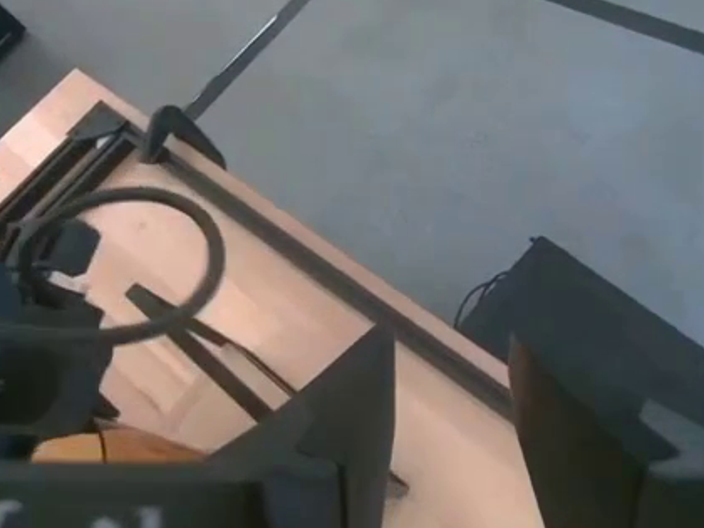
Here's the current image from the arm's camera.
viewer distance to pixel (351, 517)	3 in
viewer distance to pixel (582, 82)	61 in
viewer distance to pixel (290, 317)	21 in
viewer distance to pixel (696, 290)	48 in
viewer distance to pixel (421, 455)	18 in
